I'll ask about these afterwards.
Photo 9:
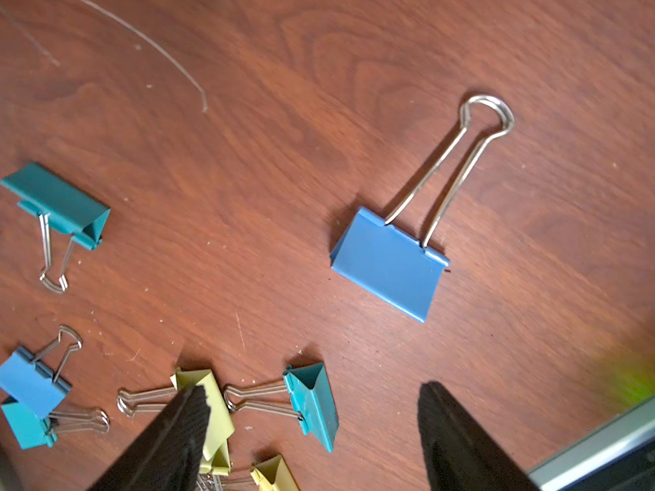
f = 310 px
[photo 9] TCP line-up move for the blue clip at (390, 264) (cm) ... right by 3.5; up by 0.6
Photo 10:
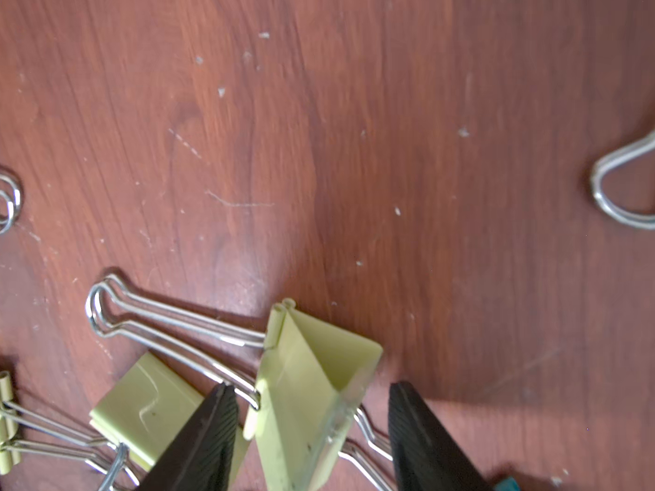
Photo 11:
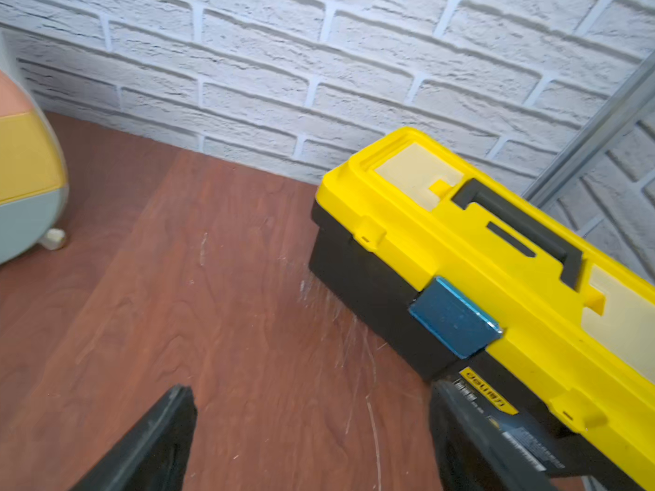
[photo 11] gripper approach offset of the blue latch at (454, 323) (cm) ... 15.9
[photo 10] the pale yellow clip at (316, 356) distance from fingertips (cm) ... 2.5
